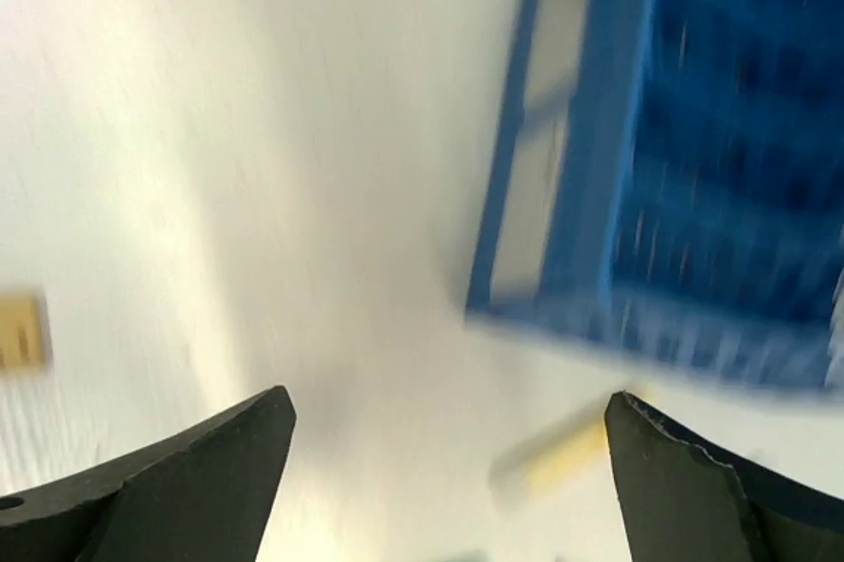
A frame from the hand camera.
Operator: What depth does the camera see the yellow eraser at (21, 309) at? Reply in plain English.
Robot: Measured from the camera, the yellow eraser at (21, 309) is 24 centimeters away.
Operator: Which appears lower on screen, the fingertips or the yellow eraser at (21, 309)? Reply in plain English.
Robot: In the shot, the fingertips appear lower than the yellow eraser at (21, 309).
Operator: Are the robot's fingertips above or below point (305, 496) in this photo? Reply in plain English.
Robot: In the photo, the robot's fingertips are above point (305, 496).
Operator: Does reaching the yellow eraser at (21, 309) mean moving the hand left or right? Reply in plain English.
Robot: From the hand's current position, the yellow eraser at (21, 309) is to the left.
